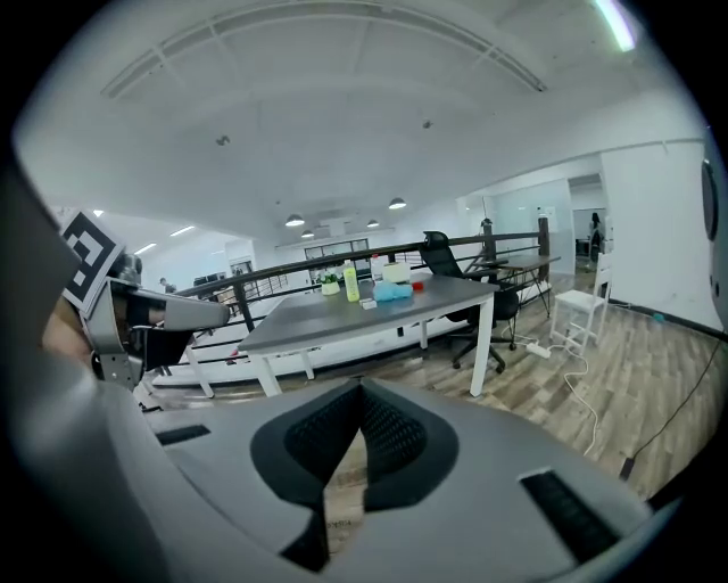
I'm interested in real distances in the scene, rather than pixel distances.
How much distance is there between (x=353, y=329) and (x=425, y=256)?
3.244 ft

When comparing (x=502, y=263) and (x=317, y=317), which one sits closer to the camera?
(x=317, y=317)

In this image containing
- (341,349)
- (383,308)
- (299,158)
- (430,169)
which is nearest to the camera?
(383,308)

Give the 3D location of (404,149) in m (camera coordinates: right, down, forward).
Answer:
(0.894, -2.923, 2.899)

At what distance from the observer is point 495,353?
1.086 m

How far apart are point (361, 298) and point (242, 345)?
1.992ft

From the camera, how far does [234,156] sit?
201.5 cm

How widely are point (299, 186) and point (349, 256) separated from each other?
136.71 inches

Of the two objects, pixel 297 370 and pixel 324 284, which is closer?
pixel 324 284

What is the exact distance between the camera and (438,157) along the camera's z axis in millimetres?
3010

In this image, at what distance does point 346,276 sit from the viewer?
86.1 cm

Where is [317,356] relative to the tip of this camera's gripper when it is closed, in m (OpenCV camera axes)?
(-0.414, 0.584, 1.503)

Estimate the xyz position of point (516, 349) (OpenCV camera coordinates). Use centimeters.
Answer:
(137.9, 50.2, 117.6)

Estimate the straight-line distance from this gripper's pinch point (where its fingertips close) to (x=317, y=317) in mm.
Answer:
674

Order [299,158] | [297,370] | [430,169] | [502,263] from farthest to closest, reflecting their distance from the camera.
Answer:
1. [430,169]
2. [299,158]
3. [297,370]
4. [502,263]

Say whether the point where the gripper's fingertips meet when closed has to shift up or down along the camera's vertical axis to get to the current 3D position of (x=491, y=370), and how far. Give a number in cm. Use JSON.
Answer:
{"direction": "down", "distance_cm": 54.7}

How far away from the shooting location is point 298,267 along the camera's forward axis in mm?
1344

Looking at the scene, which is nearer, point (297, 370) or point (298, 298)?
point (298, 298)

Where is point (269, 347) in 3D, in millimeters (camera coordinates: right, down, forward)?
(-331, 201, 565)

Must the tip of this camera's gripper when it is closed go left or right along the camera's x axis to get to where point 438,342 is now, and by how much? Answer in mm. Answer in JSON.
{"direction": "right", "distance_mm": 791}

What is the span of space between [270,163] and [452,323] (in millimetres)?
3928

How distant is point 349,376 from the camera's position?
4.573 feet

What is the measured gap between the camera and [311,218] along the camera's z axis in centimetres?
513.7

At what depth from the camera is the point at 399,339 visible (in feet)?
5.413

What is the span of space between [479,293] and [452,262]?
83.0 cm

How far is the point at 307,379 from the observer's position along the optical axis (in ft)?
4.566

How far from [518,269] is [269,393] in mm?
1779
